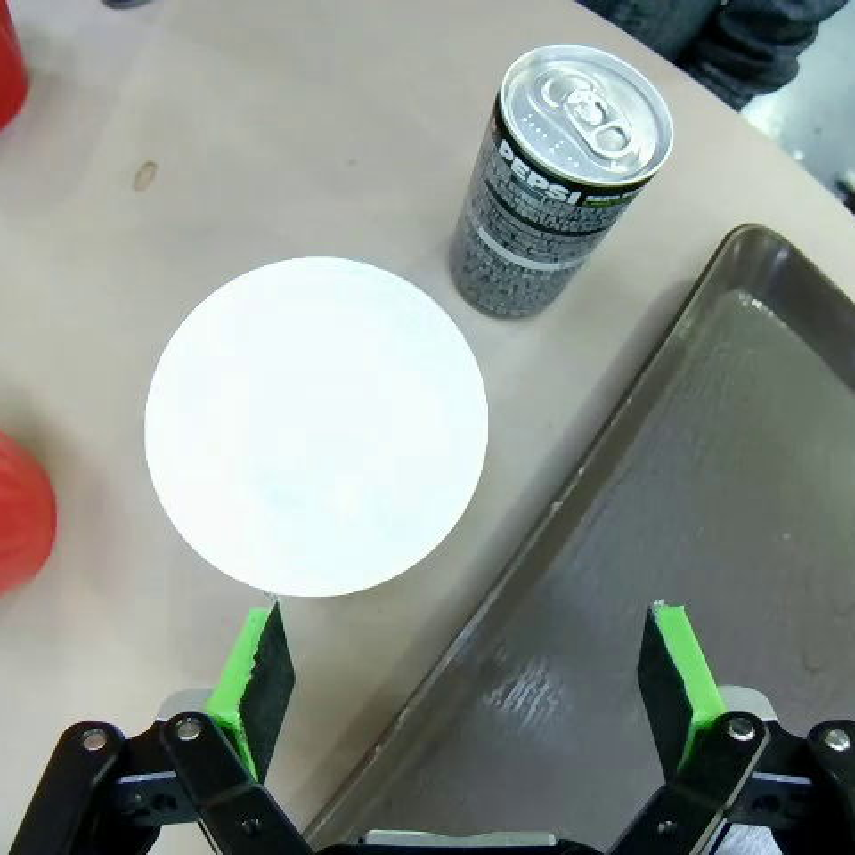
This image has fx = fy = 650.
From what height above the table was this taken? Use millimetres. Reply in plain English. The camera is at 255 mm.
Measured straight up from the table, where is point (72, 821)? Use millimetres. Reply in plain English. Its height is 172 mm.
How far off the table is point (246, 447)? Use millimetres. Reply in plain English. Its height is 44 mm.
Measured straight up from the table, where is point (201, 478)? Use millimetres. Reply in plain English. Its height is 48 mm.
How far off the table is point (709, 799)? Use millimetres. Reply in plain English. It's 177 mm up.
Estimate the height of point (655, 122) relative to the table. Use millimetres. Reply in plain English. It's 113 mm up.
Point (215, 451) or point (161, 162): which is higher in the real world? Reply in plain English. Point (215, 451) is higher.
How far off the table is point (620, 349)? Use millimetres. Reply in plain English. It's 0 mm up.
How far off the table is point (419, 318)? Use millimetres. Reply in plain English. Its height is 50 mm.
